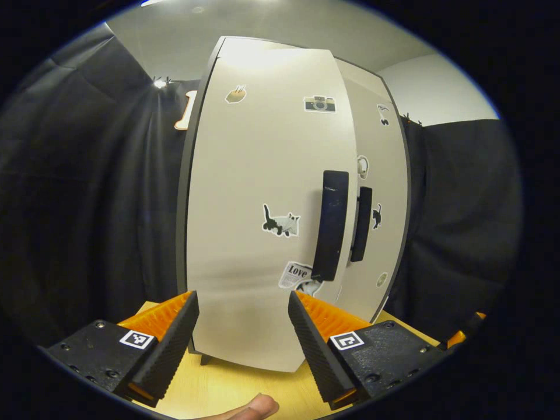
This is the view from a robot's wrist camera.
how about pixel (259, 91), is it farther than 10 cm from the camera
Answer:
Yep
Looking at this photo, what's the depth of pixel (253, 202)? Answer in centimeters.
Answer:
It's roughly 23.0 cm from the lens.
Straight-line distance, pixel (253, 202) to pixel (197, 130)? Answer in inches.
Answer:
roughly 5.6 in
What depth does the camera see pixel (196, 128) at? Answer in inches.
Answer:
Maybe 8.7 in.
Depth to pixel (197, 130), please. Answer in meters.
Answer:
It's about 0.222 m away.
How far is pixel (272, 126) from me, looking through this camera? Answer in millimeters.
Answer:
About 229 mm.
